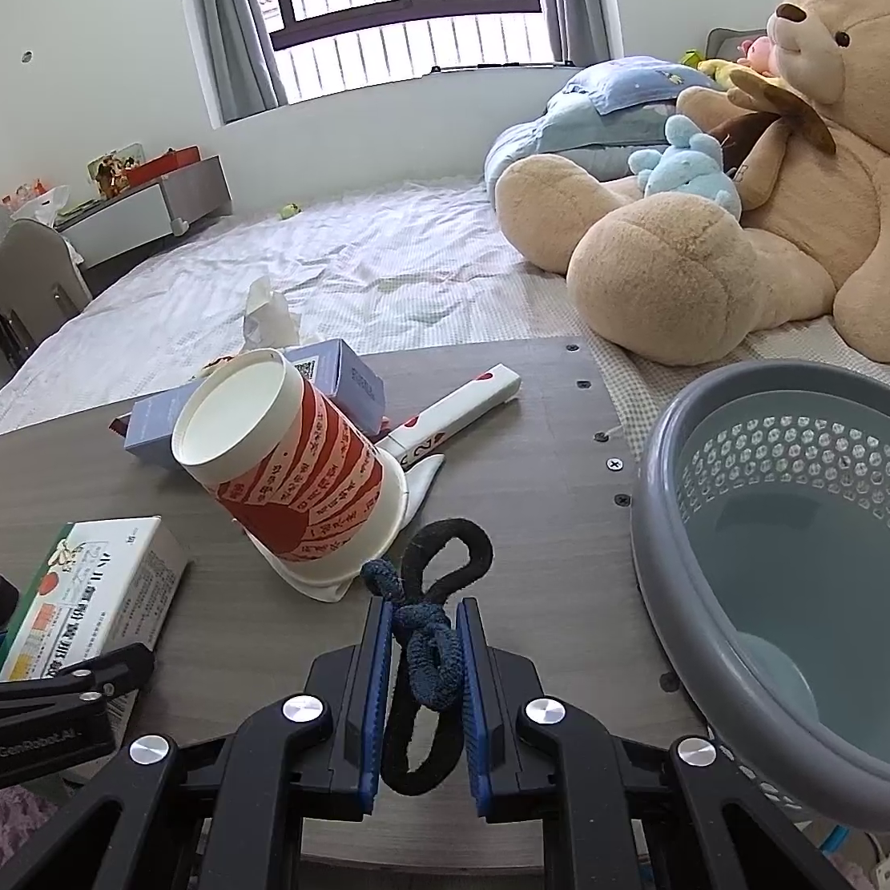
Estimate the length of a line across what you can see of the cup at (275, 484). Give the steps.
Real span ≈ 5.6 cm
Opposite edges: (240, 523), (342, 414)
Span in pixels = √((342 − 240)² + (523 − 414)²) = 149 px
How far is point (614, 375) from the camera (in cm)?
46.2
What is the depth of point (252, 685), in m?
0.181
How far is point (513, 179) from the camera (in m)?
0.583
